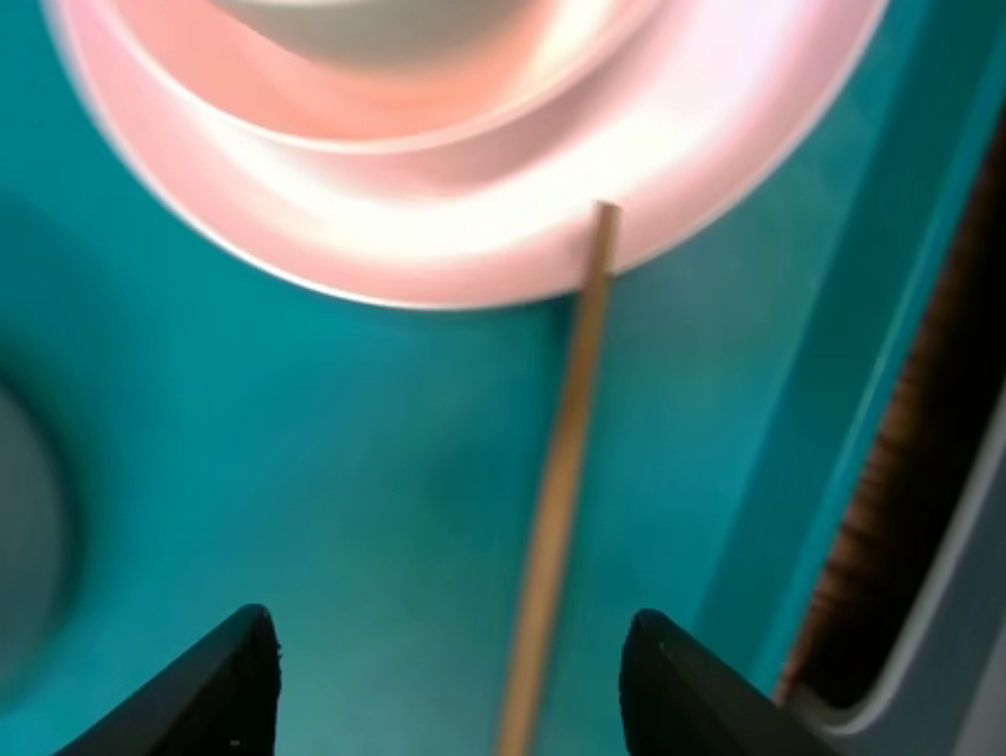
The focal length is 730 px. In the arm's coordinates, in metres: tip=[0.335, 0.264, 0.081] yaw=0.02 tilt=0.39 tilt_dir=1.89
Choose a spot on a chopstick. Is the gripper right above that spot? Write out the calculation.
Chopstick: pixel (551, 537)
Where the gripper would land: (490, 505)
Gap right in the picture ≈ 0.015 m
Gap up in the picture ≈ -0.007 m
Picture right, in the arm's axes = (cos(yaw), sin(yaw)) = (cos(0.02), sin(0.02)) = (1.000, 0.020)
Picture up, in the arm's axes = (-sin(yaw), cos(yaw)) = (-0.020, 1.000)
Move = gap right × picture right + gap up × picture up = 0.015 × (1.000, 0.020) + (-0.007) × (-0.020, 1.000) = (0.015, -0.007) m
New position = tip + move = (0.335, 0.264) + (0.015, -0.007) = (0.350, 0.257) m
Length of the move = √(0.015² + (-0.007)²) = 0.017 m
Lined up (within 0.02 m)? 0.017 < 0.02, so yes
